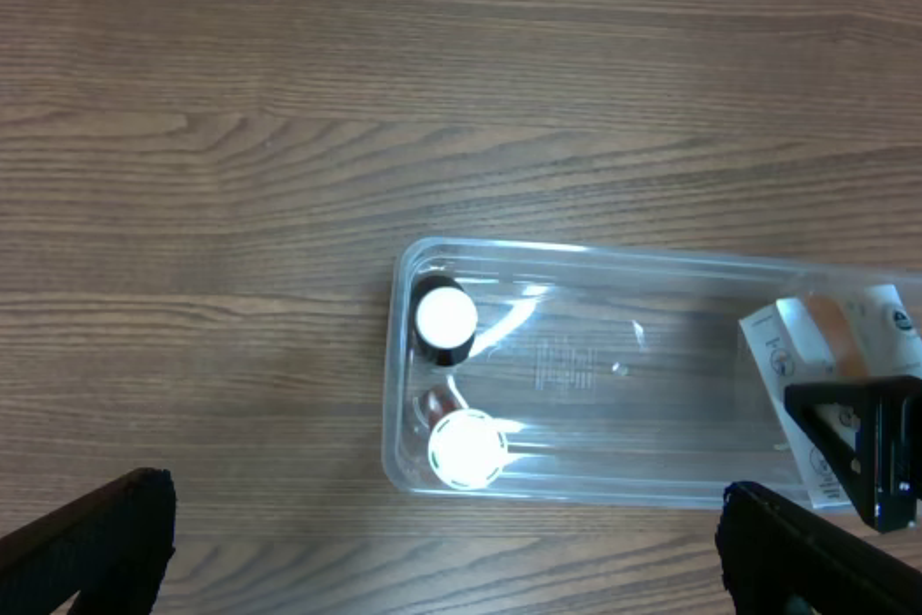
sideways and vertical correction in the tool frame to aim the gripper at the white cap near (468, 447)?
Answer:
1.0 centimeters to the right, 9.0 centimeters down
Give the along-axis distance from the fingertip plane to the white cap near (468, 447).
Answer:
About 12.0 centimeters
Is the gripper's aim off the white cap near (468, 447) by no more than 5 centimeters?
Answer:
Nope
